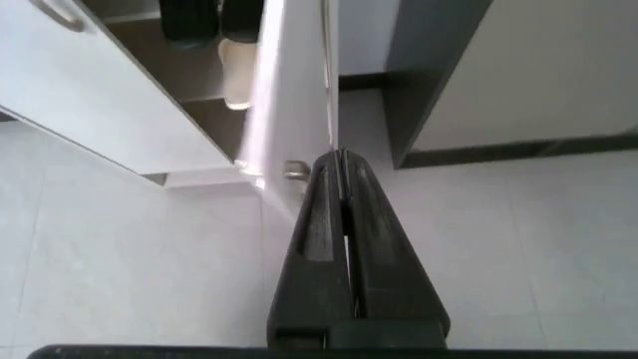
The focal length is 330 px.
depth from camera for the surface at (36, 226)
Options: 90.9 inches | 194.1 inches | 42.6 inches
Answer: 42.6 inches
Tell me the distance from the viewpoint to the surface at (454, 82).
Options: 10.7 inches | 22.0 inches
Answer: 22.0 inches
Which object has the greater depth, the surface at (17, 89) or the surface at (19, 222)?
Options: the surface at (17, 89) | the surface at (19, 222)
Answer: the surface at (19, 222)
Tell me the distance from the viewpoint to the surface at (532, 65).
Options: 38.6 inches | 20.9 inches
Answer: 20.9 inches
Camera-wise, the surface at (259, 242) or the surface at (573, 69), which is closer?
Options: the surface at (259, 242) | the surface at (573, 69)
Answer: the surface at (573, 69)
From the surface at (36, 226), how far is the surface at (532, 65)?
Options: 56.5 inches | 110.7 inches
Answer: 56.5 inches
